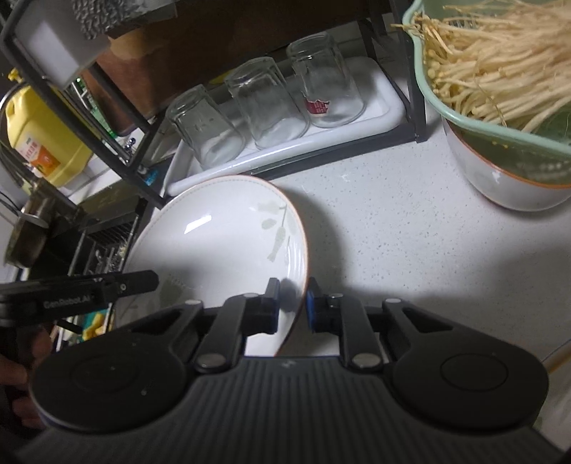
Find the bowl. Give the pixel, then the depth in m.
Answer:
[507, 186], 0.107 m

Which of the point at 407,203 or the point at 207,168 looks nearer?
the point at 407,203

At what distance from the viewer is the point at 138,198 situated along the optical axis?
36.1 centimetres

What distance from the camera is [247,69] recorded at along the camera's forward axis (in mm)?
240

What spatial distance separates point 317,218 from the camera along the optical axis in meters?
0.22

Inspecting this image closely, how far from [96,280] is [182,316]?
0.11 metres

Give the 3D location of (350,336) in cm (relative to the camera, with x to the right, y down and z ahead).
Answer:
(1.7, 3.2, 6.7)

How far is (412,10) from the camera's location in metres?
0.12

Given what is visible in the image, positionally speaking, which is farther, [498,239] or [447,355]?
[498,239]

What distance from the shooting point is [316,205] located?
22.5 centimetres

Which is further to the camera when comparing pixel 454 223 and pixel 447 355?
pixel 454 223

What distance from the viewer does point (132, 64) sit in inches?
9.31

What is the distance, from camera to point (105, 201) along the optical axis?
0.43 m

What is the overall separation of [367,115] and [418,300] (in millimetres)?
183

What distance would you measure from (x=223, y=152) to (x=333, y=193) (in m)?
0.16

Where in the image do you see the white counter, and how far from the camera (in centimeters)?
(393, 228), 18.5 centimeters

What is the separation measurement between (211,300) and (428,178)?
0.658 feet

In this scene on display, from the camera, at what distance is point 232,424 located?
3.6 centimetres

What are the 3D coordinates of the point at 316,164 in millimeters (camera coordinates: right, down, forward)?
(26, -53, 250)
